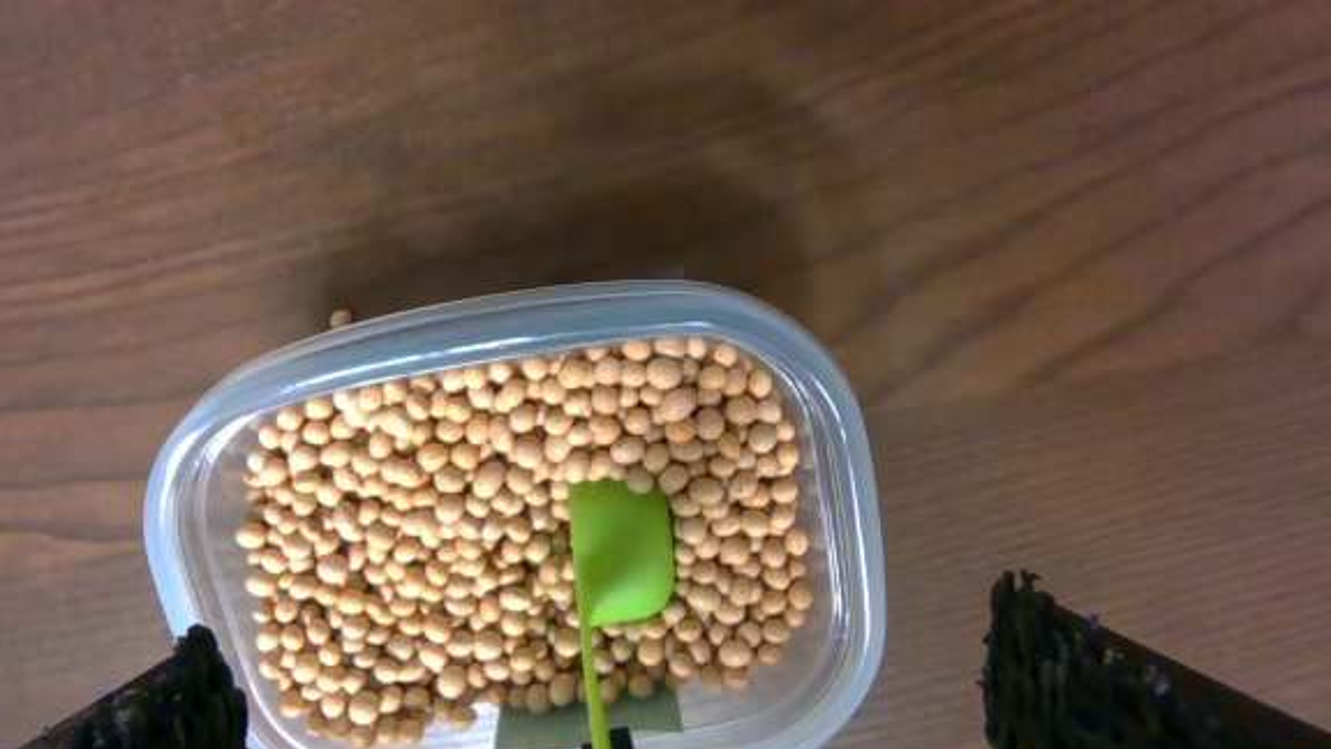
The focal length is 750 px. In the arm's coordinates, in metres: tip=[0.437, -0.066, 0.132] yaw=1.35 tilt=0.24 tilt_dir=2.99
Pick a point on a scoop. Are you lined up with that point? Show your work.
Scoop: pixel (620, 518)
Spot straight below the gripper: (592, 497)
Error right in the image ~ 0.006 m
Error up in the image ~ -0.005 m
Image right, in the arm's axes = (cos(yaw), sin(yaw)) = (cos(1.35), sin(1.35)) = (0.219, 0.976)
Image up, in the arm's axes = (-sin(yaw), cos(yaw)) = (-0.976, 0.219)
Move = error right * image right + error up * image up = 0.006 * (0.219, 0.976) + (-0.005) * (-0.976, 0.219) = (0.006, 0.005) m
Goal = tip + move = (0.437, -0.066) + (0.006, 0.005) = (0.443, -0.061) m
Distance to move = sqrt(0.006**2 + 0.005**2) = 0.008 m
Lined up (within 0.02 m)? 0.008 < 0.02, so yes
